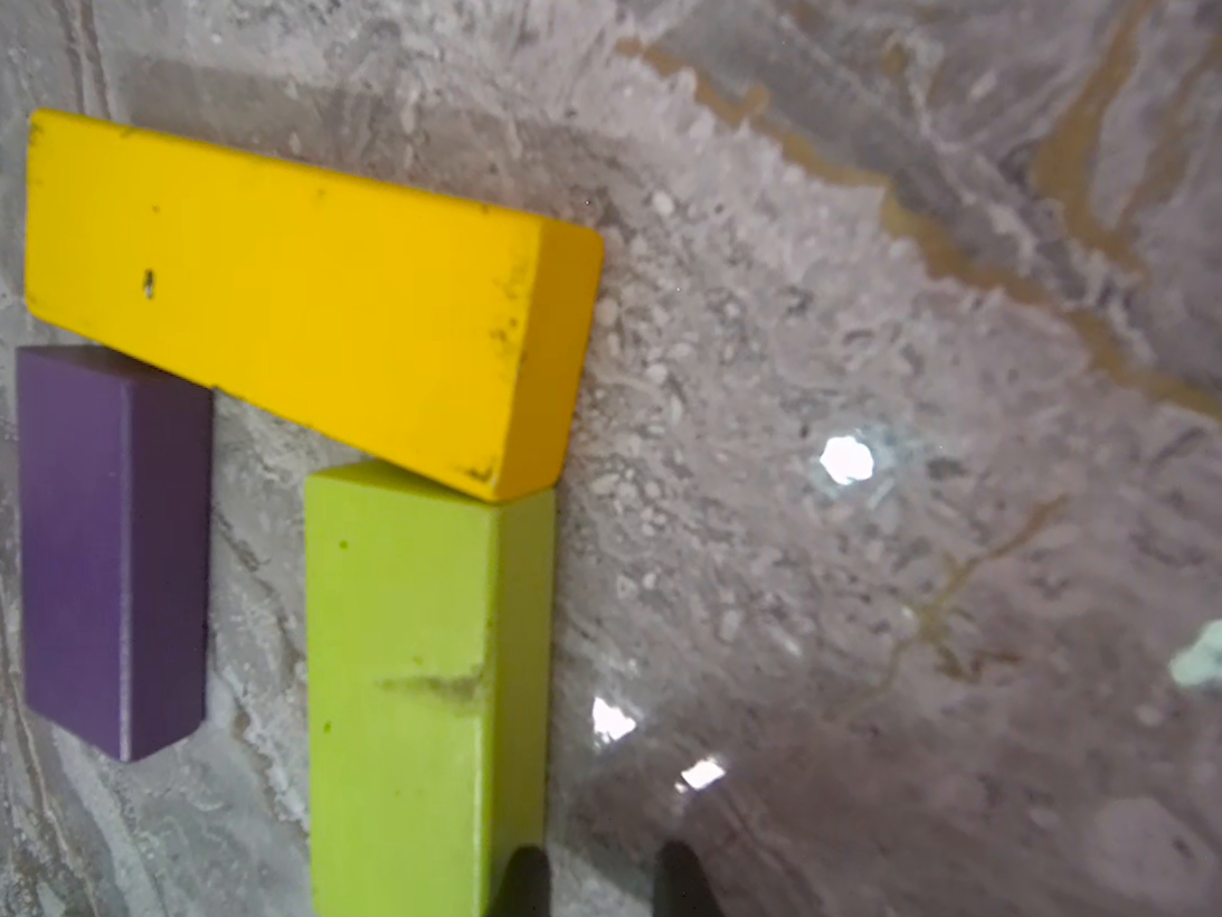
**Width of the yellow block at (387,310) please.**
Approximately 29 mm.

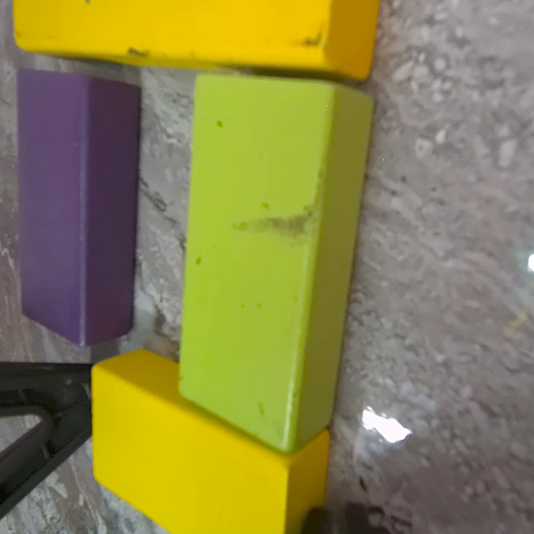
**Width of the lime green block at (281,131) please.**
Approximately 32 mm.

